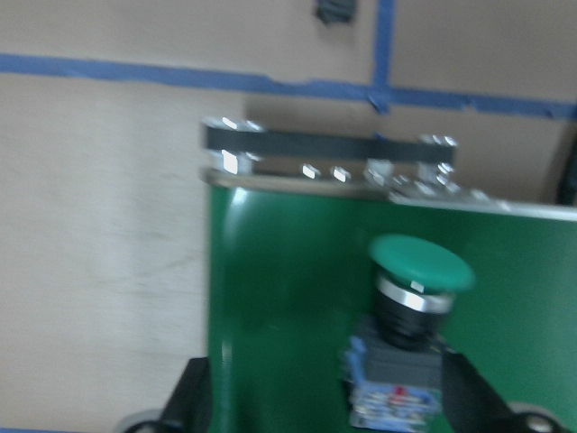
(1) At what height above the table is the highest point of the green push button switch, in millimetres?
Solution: 94
